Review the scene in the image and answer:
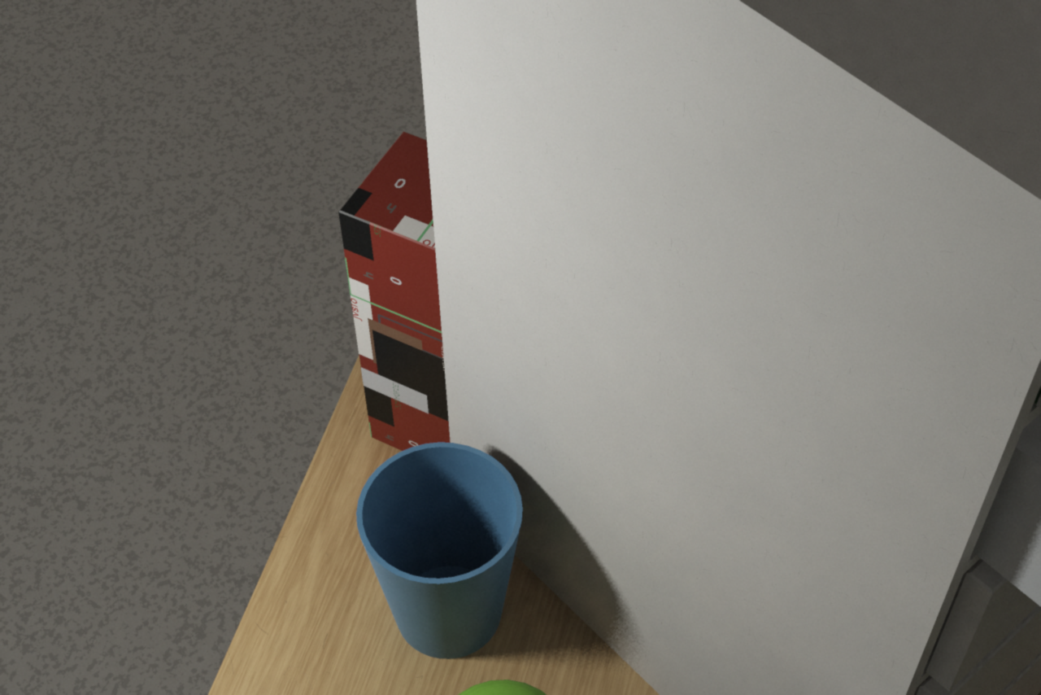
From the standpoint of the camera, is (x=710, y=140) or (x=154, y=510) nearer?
(x=710, y=140)

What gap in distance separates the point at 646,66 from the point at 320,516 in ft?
1.530

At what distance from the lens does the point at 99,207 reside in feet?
7.475

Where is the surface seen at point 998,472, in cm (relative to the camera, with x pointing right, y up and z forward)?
(16.0, -4.2, 53.7)

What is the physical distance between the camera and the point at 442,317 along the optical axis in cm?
82.4

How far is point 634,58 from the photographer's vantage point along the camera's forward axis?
22.20 inches

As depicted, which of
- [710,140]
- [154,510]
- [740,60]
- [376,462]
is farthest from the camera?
[154,510]

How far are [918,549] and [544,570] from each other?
13.57 inches

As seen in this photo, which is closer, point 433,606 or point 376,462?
point 433,606

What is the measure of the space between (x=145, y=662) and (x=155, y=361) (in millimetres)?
437

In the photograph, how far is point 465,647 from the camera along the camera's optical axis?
34.74 inches

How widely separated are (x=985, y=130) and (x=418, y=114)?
1963 mm

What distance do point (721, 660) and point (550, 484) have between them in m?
0.126

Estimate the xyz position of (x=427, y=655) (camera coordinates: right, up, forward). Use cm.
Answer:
(-5.2, -17.1, 89.4)

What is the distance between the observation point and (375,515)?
0.851m

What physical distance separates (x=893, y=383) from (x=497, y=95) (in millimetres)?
206

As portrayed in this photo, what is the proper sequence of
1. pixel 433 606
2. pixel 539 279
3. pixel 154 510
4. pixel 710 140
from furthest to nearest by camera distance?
pixel 154 510 → pixel 433 606 → pixel 539 279 → pixel 710 140

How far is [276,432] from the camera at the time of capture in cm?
203.5

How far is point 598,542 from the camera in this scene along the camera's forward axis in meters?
0.827

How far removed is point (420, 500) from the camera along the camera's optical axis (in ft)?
2.883

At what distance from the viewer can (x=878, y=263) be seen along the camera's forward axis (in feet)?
1.709

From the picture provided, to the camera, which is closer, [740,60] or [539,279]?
[740,60]

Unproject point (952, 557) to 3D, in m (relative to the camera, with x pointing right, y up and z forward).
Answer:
(0.157, -0.076, 0.582)
